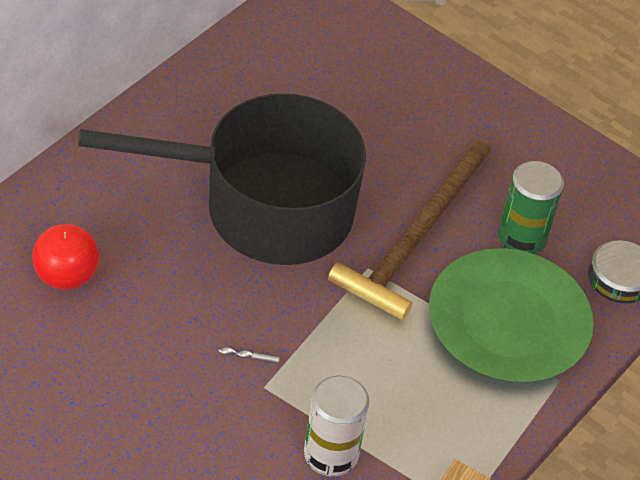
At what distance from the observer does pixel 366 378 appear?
218.0 cm

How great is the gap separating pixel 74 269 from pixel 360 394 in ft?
1.341

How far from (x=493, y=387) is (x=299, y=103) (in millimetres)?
458

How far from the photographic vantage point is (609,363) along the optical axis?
7.312ft

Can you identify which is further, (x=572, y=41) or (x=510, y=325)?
(x=572, y=41)

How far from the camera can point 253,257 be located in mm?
2280

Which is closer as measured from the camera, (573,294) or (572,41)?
(573,294)

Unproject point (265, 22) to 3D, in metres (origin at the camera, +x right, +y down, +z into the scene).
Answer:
(-0.079, -0.316, 2.561)

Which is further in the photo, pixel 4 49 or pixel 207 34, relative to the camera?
pixel 207 34

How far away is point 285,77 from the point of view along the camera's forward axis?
8.185 ft

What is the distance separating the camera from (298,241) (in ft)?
7.365

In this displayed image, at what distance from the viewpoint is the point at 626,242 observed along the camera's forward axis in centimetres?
231.2

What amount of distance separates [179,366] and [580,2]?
178.1 centimetres

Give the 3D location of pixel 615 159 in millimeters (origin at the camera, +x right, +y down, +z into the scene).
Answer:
(411, -112, 2452)

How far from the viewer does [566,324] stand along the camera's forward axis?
225.0 centimetres

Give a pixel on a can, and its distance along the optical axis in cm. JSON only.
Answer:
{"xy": [530, 207], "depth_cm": 224.8}

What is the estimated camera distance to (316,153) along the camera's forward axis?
2383 mm

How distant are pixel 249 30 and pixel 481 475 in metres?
0.816
